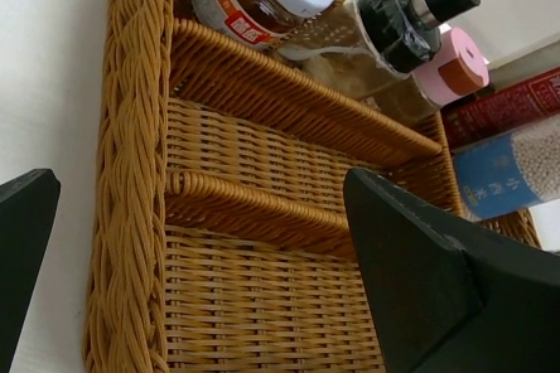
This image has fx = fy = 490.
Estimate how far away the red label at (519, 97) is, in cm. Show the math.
Actual size ~ 3.1 cm
Edges: (515, 84), (528, 121)
Size in the image = sqrt((528 - 515)**2 + (121 - 84)**2) = 39 px
Distance = focal length * actual size / size in the image = 490 * 3.1 / 39 = 38.9 cm
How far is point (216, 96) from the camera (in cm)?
30.4
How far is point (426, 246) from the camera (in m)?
0.09
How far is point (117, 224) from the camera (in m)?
0.22
